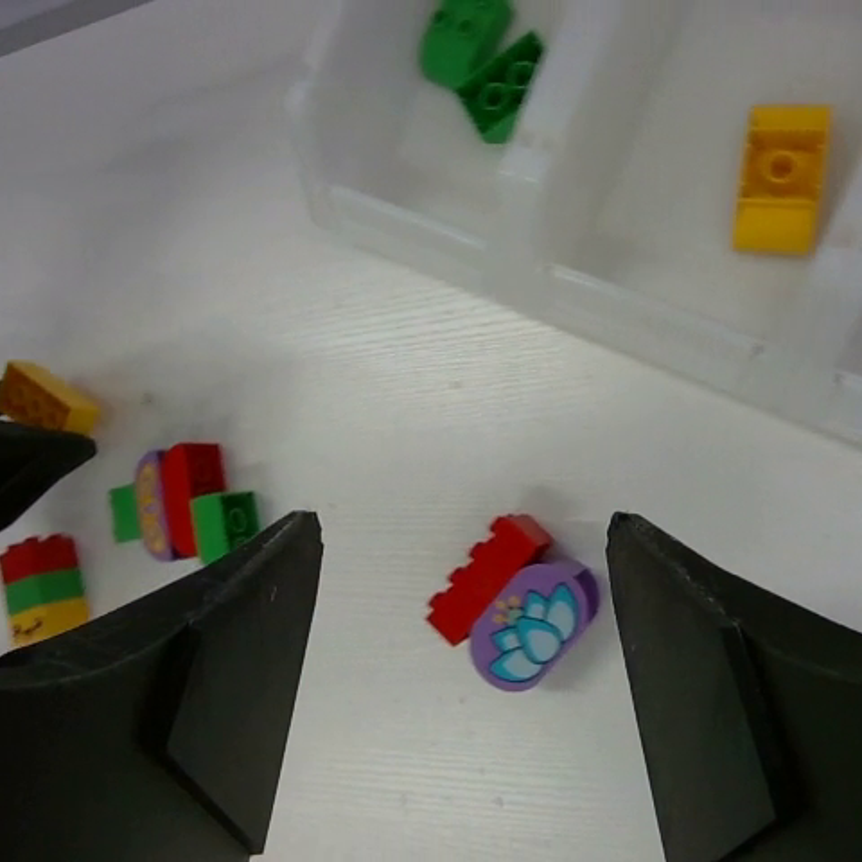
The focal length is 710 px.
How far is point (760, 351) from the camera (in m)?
0.268
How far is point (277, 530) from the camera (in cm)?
13.2
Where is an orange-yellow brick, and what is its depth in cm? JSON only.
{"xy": [33, 395], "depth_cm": 42.4}
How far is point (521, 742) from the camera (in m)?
0.341
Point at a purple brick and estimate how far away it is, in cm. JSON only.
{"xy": [548, 602], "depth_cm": 30.8}
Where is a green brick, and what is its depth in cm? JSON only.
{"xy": [225, 519], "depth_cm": 37.7}
